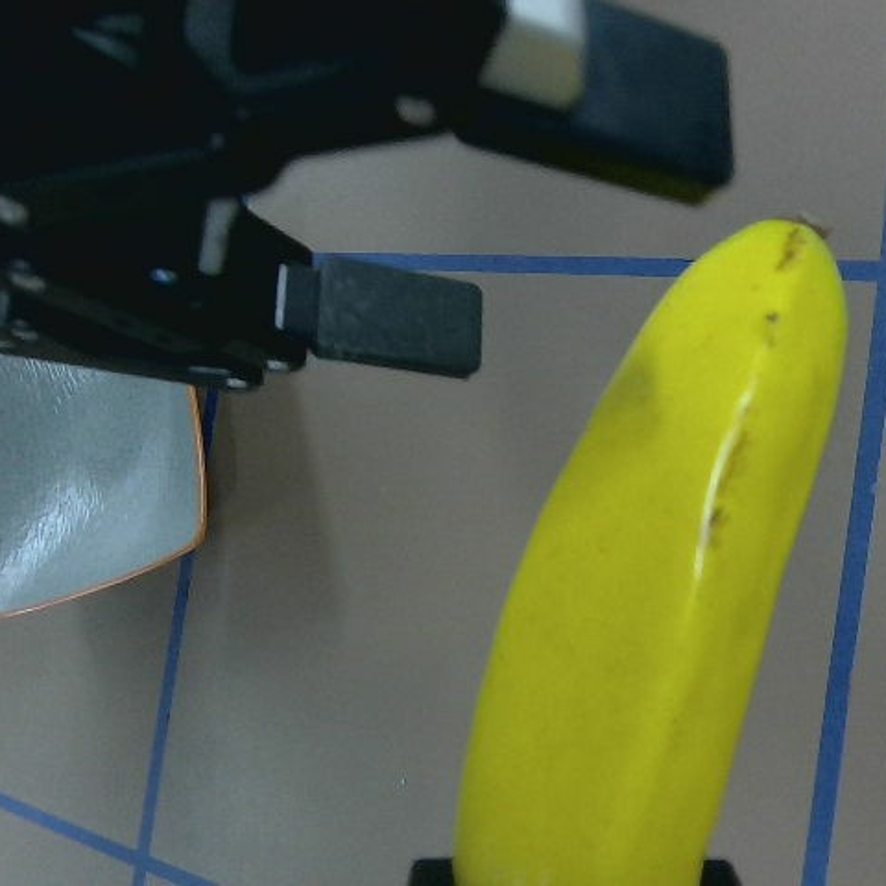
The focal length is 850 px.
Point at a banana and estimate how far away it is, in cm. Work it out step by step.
Pixel: (626, 654)
Opposite edges: (536, 526), (776, 596)
Size in the image = sqrt((776 - 536)**2 + (596 - 526)**2) = 250 px
True size ~ 3.9 cm
Depth = focal length * true size / size in the image = 850 * 3.9 / 250 = 13.3 cm
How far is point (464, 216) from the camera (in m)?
0.502
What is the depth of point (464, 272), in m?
0.499
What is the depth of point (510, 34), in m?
0.103
